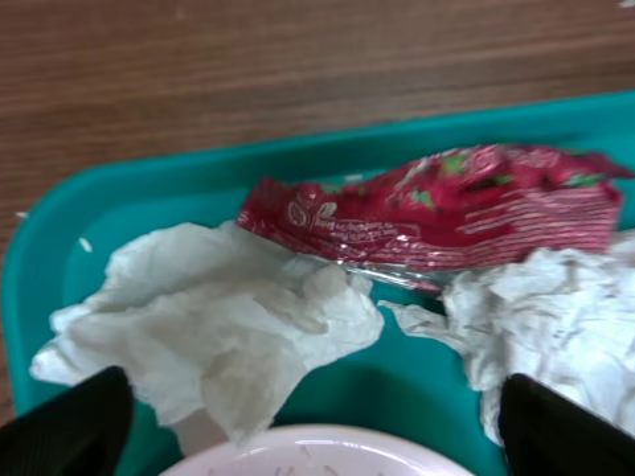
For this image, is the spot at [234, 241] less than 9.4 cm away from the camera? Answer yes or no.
no

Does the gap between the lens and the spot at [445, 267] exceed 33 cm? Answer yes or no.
no

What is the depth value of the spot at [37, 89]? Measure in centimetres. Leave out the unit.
17

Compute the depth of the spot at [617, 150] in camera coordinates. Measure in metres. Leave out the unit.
0.17

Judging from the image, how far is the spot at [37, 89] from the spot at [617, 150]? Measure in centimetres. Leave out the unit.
23

